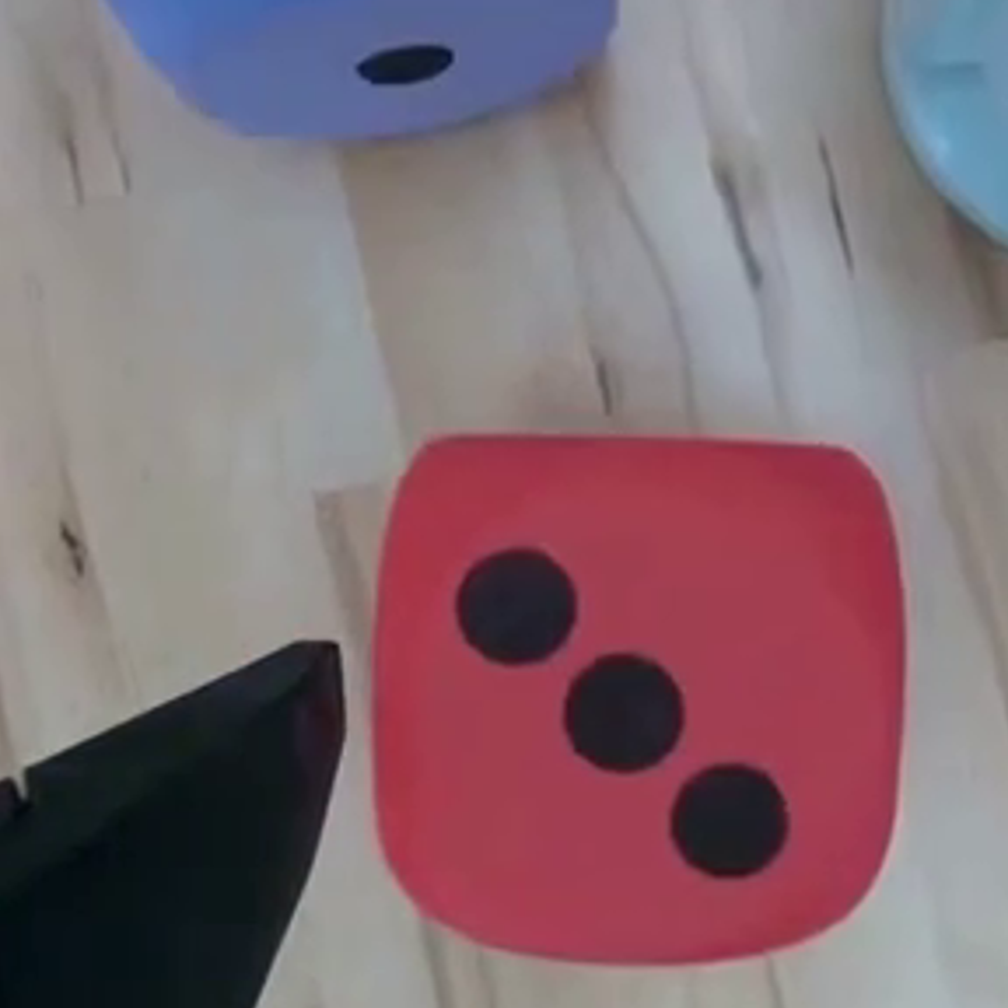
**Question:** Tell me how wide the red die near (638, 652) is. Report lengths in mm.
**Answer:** roughly 76 millimeters

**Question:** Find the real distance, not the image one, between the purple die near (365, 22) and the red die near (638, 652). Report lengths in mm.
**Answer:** roughly 109 millimeters

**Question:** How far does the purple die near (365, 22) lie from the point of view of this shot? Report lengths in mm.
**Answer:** roughly 182 millimeters

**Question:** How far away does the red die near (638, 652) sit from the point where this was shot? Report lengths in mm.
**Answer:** roughly 163 millimeters

